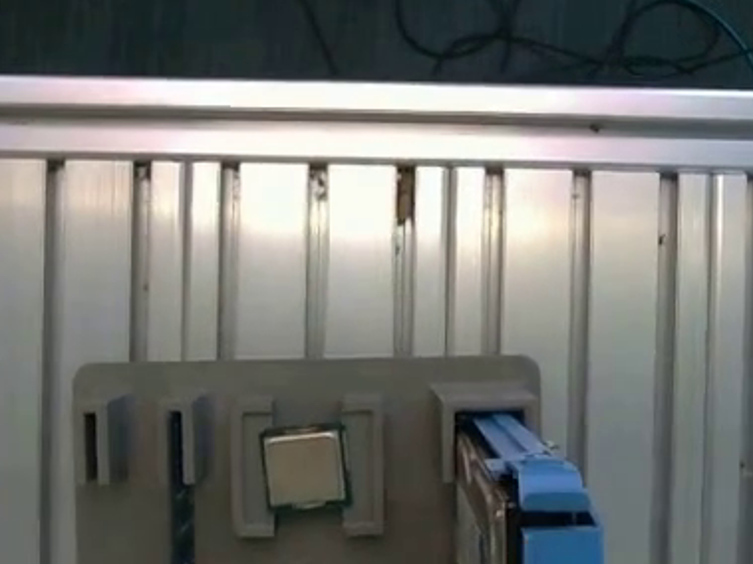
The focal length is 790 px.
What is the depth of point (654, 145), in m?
0.357
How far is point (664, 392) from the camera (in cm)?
36.1
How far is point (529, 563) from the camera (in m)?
0.195
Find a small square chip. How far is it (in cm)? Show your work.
Position in the image: (304, 467)
Endpoints: (301, 430), (308, 509)
Size in the image = √((308 - 301)² + (509 - 430)²) = 79 px
True size ≈ 3.4 cm
Depth = focal length · true size / size in the image = 790 · 3.4 / 79 = 34.0 cm
